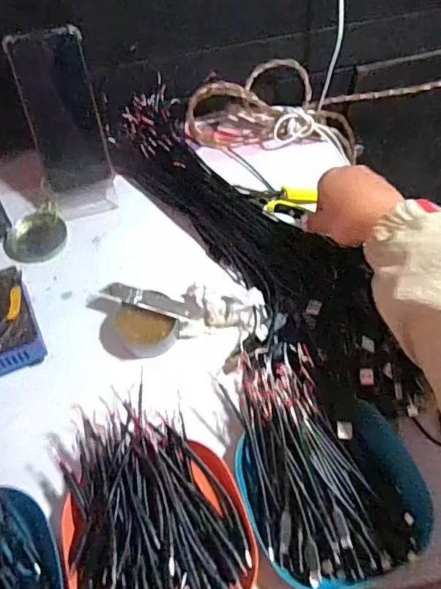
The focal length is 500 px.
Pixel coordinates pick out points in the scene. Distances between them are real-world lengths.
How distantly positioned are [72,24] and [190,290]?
0.311m

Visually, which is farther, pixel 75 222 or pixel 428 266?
pixel 75 222

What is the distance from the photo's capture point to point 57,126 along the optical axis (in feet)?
1.840

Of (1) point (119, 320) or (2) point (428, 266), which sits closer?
(2) point (428, 266)

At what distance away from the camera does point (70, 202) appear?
0.585 m

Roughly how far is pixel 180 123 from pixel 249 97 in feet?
0.313

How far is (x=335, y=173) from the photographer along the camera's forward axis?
46.3 cm

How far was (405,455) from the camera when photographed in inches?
16.52

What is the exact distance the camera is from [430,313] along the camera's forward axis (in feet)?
1.109

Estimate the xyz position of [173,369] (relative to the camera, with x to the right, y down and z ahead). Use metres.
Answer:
(-0.046, 0.073, 0.487)

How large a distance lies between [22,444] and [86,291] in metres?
0.171

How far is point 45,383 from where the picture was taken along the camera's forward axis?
478mm

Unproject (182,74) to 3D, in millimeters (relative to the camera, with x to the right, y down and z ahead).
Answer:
(-49, -277, 637)

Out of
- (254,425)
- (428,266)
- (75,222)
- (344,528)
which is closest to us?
(428,266)

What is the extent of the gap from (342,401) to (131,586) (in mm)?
226

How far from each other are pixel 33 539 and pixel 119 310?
21.1 cm

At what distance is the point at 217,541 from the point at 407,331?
0.210 metres

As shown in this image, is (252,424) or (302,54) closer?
(252,424)

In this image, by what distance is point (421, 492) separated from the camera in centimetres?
40.4

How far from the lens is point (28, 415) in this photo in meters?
0.459

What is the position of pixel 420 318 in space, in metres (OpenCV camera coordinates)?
(0.135, 0.016, 0.346)

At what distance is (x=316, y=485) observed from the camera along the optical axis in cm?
39.8

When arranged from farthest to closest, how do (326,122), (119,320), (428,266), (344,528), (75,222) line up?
(326,122) → (75,222) → (119,320) → (344,528) → (428,266)
